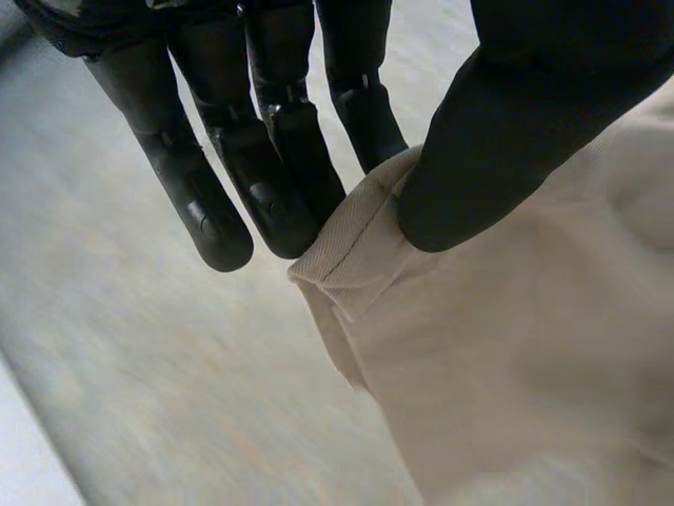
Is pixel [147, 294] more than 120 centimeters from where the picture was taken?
Nope
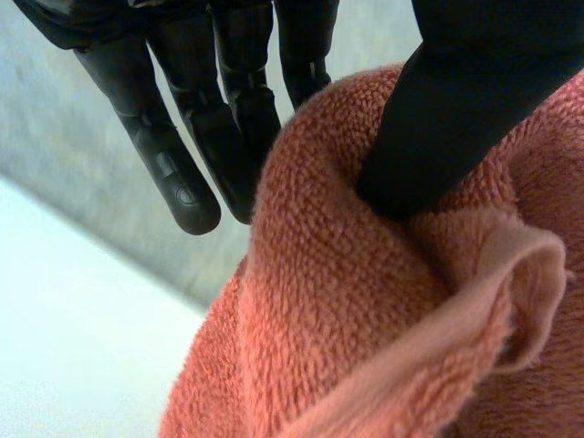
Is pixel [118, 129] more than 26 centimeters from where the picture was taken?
Yep
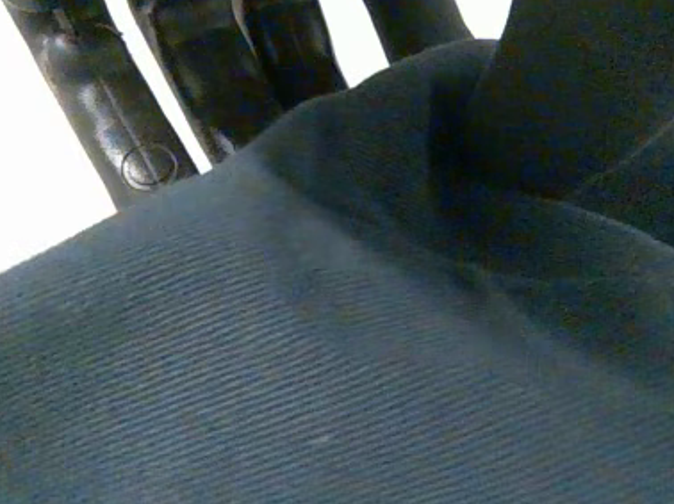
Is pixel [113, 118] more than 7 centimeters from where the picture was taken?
Yep
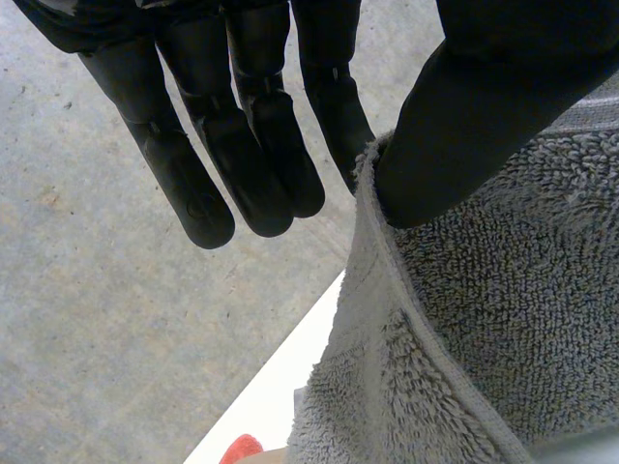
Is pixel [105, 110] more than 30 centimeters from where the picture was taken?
Yep
